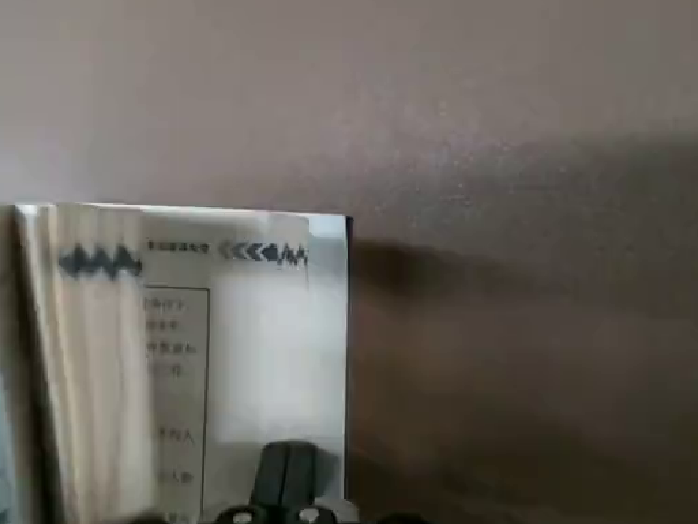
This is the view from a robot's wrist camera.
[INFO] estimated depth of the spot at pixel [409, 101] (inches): 4.8
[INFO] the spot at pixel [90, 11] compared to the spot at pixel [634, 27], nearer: spot at pixel [634, 27]
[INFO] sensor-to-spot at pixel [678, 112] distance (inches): 3.5
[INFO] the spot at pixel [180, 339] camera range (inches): 5.6
